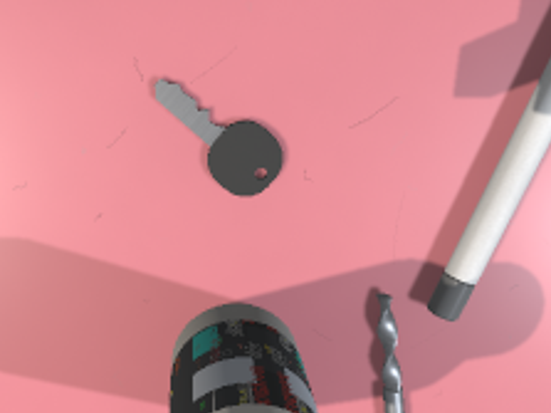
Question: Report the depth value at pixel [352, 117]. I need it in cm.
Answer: 25.8 centimetres

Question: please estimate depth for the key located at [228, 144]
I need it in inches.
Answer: 9.9 inches

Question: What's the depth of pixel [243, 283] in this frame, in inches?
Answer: 10.6 inches

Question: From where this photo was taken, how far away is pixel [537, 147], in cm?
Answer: 25.5 centimetres

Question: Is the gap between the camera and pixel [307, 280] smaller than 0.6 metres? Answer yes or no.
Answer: yes

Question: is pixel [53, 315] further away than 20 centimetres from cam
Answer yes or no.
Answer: yes

